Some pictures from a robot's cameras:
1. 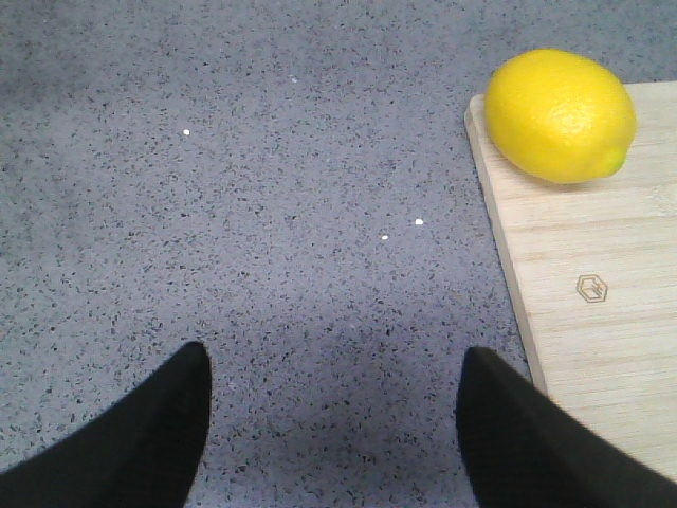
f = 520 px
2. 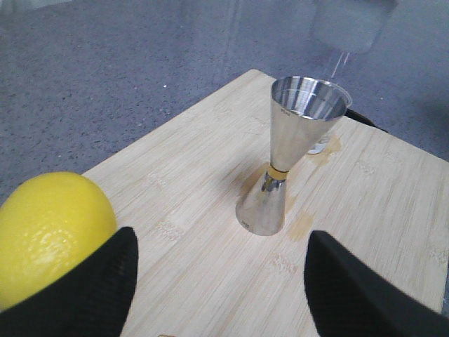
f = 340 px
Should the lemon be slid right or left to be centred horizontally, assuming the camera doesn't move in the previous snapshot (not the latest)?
Left

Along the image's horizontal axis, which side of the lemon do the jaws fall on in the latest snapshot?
Right

